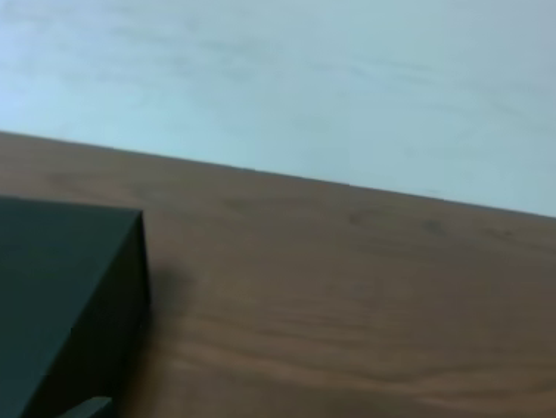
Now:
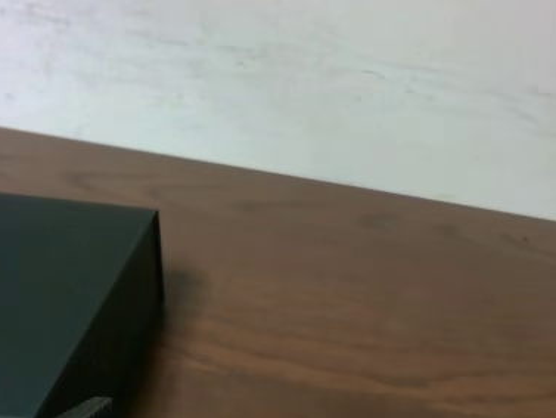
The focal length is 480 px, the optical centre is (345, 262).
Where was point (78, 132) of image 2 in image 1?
[61, 132]
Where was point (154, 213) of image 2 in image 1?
[138, 213]
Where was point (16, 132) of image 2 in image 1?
out of view
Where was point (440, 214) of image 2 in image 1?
[427, 211]
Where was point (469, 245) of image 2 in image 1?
[457, 241]
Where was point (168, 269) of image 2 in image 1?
[154, 269]
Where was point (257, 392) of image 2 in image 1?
[245, 391]
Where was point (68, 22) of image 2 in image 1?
[49, 21]
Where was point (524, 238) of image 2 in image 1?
[511, 233]
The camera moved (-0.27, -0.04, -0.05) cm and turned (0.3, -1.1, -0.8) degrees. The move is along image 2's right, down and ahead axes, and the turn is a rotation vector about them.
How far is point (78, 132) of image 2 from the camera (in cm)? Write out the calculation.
In image 1: (61, 132)
Lens distortion: small
With the camera's turn undone = (61, 132) rotated by (-0.3, 1.1, 0.8) degrees = (75, 132)
Shift in x = 75 - 78 = -3 px, too small to triangulate
Estimated depth ≈ 59.8 cm
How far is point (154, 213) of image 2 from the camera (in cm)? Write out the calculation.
In image 1: (138, 213)
Lens distortion: small
With the camera's turn undone = (138, 213) rotated by (-0.3, 1.1, 0.8) degrees = (150, 213)
Shift in x = 150 - 154 = -4 px, too small to triangulate
Estimated depth ≈ 31.9 cm
